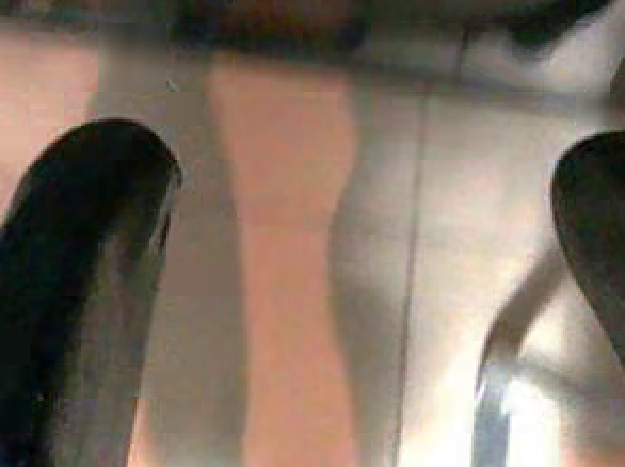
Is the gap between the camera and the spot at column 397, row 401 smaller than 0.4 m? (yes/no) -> No.
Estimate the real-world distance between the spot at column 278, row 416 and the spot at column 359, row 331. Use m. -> About 0.089 m.
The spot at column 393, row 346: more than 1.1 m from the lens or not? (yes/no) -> No.
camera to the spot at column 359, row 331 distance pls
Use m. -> About 0.693 m.
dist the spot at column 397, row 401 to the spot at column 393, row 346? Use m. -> About 0.041 m.
